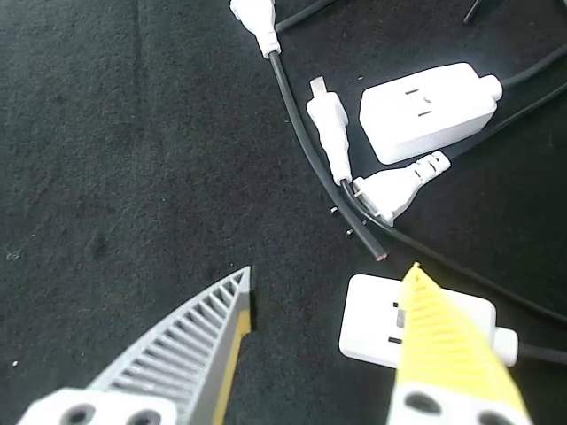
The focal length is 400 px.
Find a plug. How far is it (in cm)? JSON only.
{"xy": [325, 110], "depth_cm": 17.0}
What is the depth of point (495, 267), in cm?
15.2
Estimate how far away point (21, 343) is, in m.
0.180
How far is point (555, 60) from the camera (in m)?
0.175
